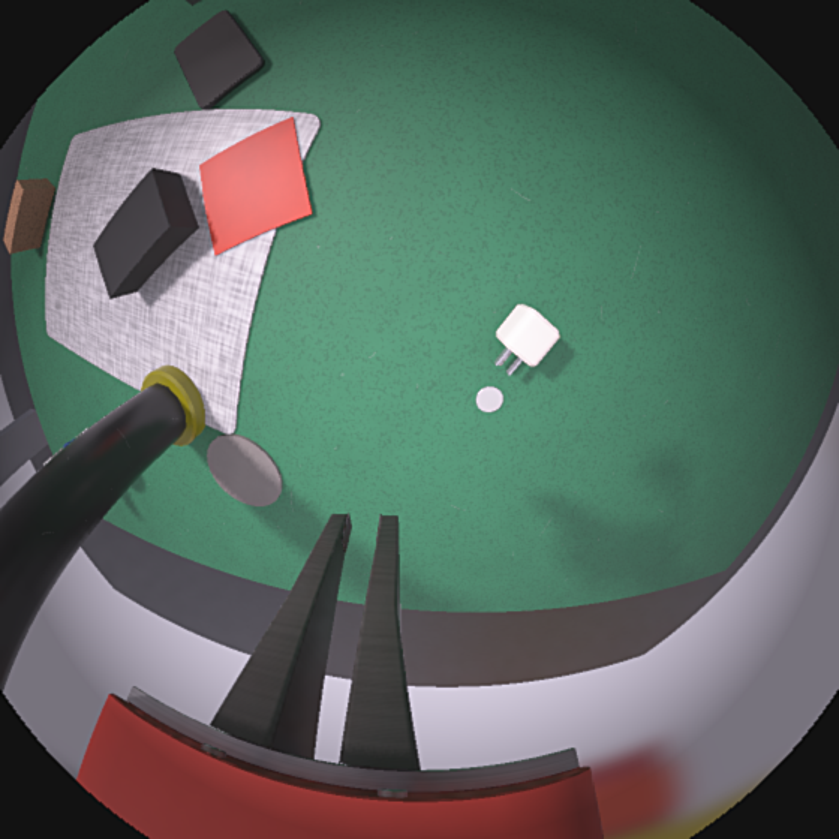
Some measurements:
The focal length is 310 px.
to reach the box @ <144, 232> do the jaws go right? no
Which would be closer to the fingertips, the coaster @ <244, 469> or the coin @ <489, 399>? coin
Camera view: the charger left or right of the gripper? right
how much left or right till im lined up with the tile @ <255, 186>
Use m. left 0.110
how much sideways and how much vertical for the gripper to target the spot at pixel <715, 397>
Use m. right 0.373, up 0.005
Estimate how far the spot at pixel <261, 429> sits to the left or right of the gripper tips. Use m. left 0.137
